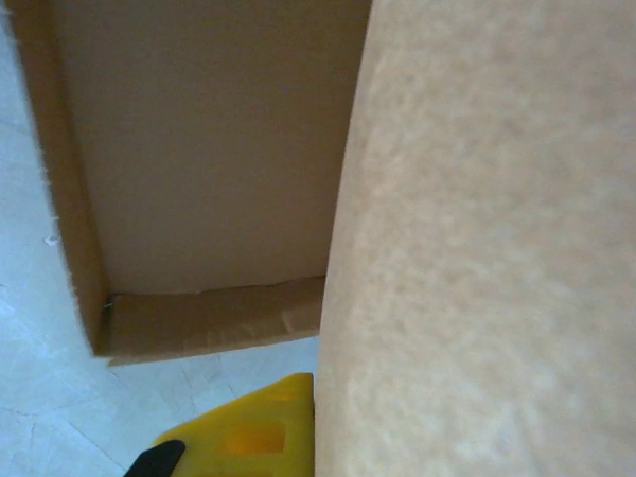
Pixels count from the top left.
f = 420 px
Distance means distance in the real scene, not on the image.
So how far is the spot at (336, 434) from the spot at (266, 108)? ~0.170 m.
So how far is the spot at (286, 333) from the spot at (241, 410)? ~0.164 m.
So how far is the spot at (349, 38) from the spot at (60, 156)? ~0.141 m.
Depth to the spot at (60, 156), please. ~0.181 m.
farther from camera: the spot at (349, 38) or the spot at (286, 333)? The spot at (286, 333).
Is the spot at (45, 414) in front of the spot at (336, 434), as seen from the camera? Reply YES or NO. NO.
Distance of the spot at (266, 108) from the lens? ~0.200 m.
